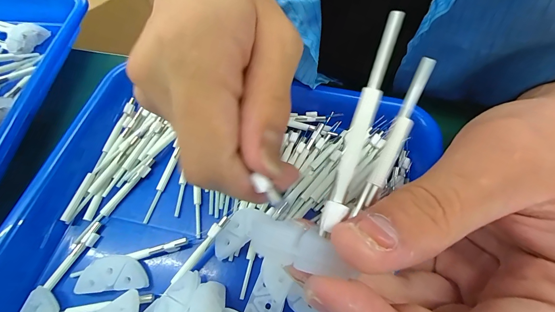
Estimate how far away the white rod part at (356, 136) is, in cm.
8.1
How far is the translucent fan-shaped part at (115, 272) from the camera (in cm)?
16.6
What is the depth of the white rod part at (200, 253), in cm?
16.8
